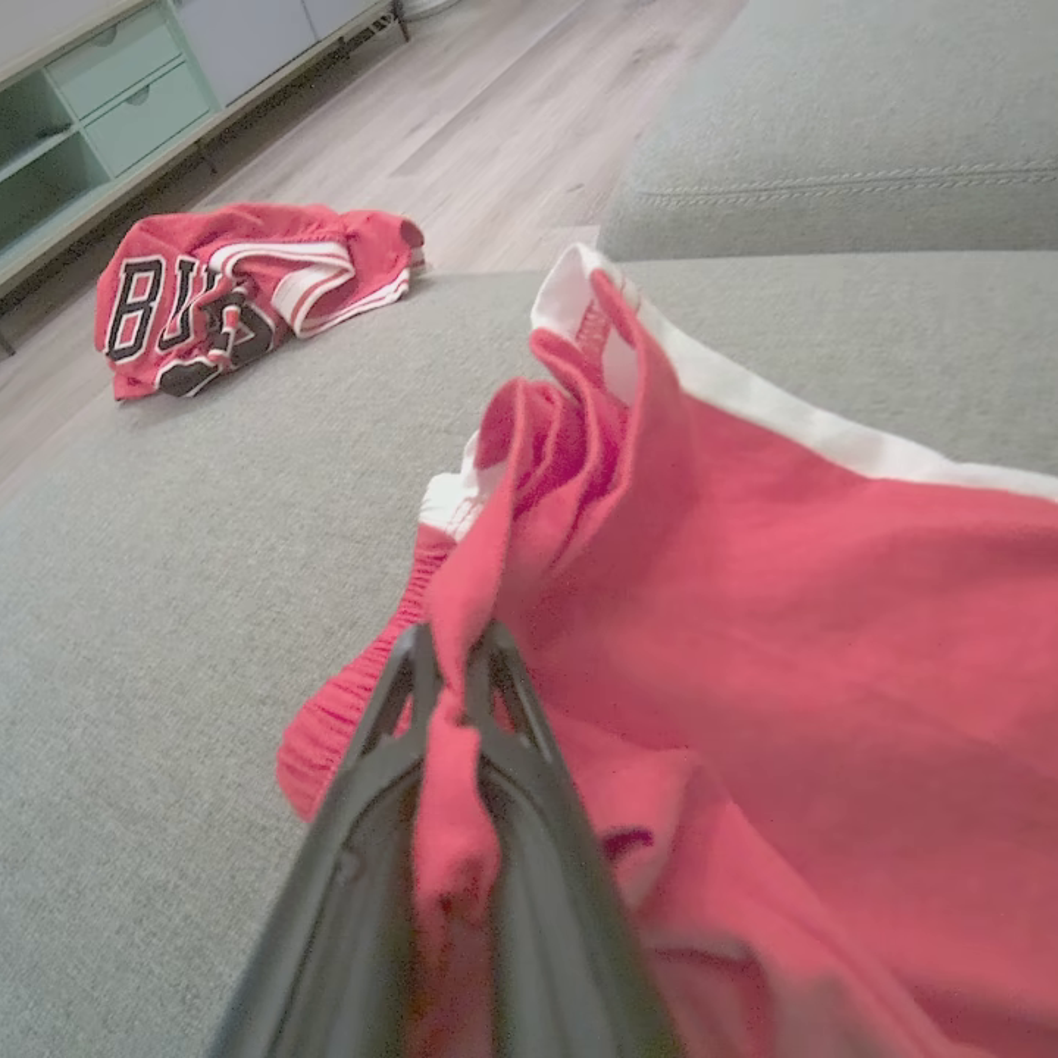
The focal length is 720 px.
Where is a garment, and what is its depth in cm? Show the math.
Pixel: (250, 274)
Edge pixels: (96, 316), (412, 271)
Span in pixels = sqrt((412 - 96)**2 + (316 - 271)**2) = 319 px
Physical span ~ 18.4 cm
Distance from the camera = focal length * physical span / span in pixels = 720 * 18.4 / 319 = 41.5 cm
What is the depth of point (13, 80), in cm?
172.8
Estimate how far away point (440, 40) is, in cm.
249.3
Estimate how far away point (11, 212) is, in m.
1.897
